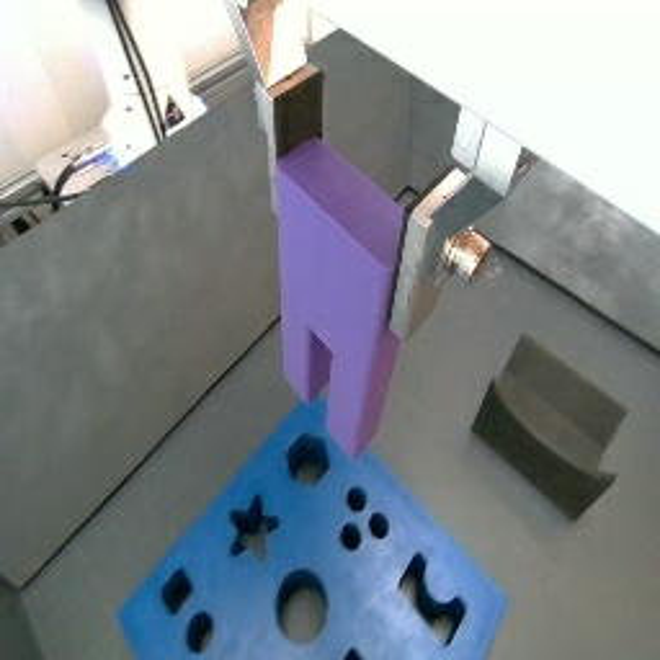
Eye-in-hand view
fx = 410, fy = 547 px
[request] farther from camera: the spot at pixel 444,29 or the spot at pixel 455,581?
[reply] spot at pixel 455,581
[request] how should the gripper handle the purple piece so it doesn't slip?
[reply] Keep a firm, even squeeze on its two opposite sides and move it slowly.
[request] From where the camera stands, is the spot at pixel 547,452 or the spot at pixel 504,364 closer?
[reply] spot at pixel 547,452
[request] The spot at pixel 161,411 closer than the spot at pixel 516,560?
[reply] no
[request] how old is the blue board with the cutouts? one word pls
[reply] Unknown
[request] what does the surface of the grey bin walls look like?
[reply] They're a mottled grey with smudgy, uneven patches.
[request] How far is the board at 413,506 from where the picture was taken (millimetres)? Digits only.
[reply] 365
